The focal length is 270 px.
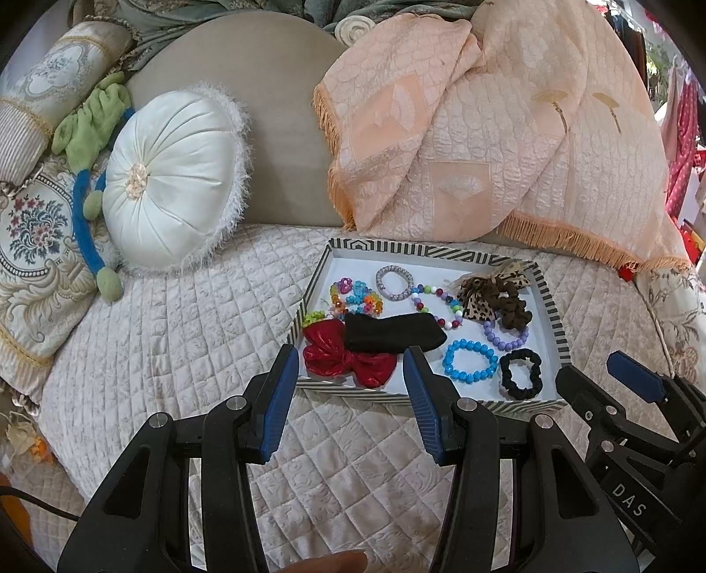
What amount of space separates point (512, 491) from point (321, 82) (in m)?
0.622

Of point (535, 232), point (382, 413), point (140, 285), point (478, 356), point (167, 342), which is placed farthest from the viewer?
point (140, 285)

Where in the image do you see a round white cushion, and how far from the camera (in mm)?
(172, 176), 357 mm

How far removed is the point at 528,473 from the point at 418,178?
1.433ft

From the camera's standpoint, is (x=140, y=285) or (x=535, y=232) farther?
(x=140, y=285)

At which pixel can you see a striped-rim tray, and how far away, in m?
[423, 251], 0.387 m

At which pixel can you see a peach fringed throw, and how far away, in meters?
[485,132], 0.333 meters

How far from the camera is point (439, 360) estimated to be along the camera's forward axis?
11.46 inches

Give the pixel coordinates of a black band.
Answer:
(392, 334)

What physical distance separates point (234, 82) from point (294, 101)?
0.138m

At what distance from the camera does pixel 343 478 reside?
0.208 metres

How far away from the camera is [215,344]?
1.070 feet

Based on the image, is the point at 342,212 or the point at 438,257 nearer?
the point at 438,257

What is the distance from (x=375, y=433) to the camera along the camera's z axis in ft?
0.787

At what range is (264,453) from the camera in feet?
0.209

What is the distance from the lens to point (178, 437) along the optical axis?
6.3 cm

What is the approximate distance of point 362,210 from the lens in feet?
1.506

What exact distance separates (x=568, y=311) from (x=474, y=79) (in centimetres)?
41.8

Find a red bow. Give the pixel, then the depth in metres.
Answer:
[348, 359], 0.277 metres

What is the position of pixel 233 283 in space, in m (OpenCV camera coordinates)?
(-0.185, -0.008, 0.408)

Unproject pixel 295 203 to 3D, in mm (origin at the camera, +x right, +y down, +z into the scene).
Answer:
(-109, -173, 525)

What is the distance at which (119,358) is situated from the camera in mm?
304
